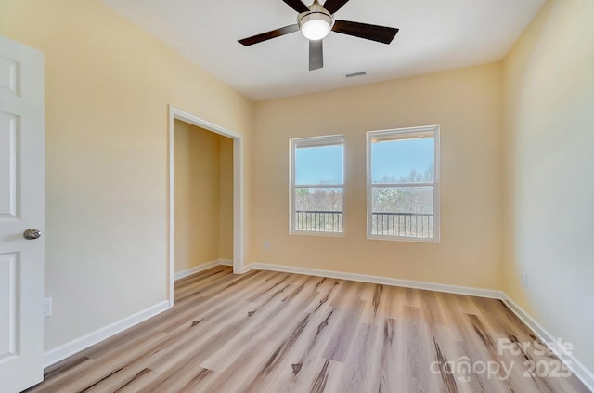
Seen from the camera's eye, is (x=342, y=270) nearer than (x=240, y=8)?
No

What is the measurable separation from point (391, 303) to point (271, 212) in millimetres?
2238

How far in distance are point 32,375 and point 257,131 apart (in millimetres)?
3682

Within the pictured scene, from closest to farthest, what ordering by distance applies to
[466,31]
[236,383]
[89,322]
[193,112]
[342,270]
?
[236,383], [89,322], [466,31], [193,112], [342,270]

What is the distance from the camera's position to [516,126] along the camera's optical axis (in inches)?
103

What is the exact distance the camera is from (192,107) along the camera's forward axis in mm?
3006

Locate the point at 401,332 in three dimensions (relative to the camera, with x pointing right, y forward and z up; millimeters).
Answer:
(940, 2230, -1220)

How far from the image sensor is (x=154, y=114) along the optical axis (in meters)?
2.54

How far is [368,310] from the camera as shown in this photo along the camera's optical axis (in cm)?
266

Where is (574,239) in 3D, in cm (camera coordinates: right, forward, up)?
(196, 175, -30)

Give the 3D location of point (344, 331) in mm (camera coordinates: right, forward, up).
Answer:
(434, 2252, -1223)

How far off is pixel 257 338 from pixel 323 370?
0.65 meters

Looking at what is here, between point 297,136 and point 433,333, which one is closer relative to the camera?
point 433,333

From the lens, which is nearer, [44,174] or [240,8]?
[44,174]

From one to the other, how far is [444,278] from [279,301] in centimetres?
213

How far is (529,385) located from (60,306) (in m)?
3.28

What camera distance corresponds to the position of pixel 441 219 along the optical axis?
3211 mm

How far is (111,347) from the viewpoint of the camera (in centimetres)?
199

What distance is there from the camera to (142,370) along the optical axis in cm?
173

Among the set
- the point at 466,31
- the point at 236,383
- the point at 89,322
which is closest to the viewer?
the point at 236,383

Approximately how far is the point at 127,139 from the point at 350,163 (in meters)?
2.74

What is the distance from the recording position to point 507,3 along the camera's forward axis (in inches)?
81.9

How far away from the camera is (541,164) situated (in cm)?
215
